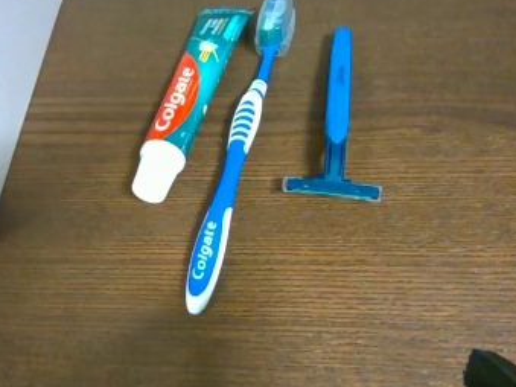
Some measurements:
Q1. From the camera's point of view, is the toothbrush at [276, 17] or the blue razor at [331, 186] farther away?
A1. the toothbrush

Q2. how far away is the Colgate toothpaste tube at [222, 22] from the toothbrush at [276, 17]
Answer in m.
A2. 0.034m

Q3. Estimate depth: the Colgate toothpaste tube at [222, 22]. Answer in m.
A3. 0.289m

Q4. The Colgate toothpaste tube at [222, 22]: how wide in m?
A4. 0.022m

